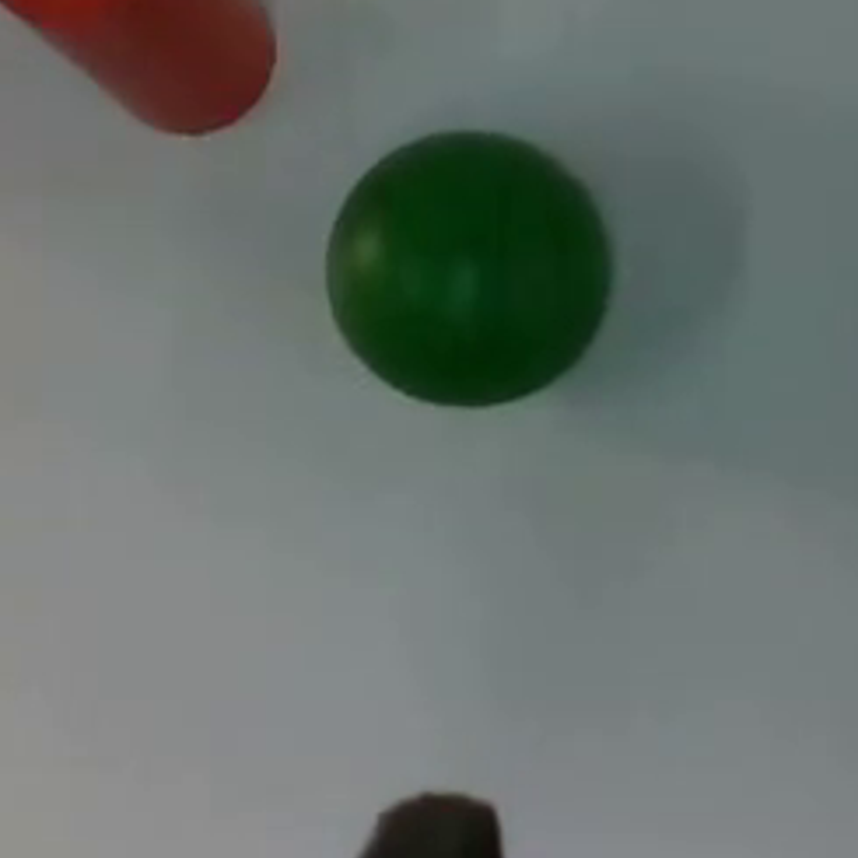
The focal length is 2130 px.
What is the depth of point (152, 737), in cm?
34.6
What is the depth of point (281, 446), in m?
0.354
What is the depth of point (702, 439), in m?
0.347
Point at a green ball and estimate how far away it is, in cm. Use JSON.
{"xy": [467, 239], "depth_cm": 31.7}
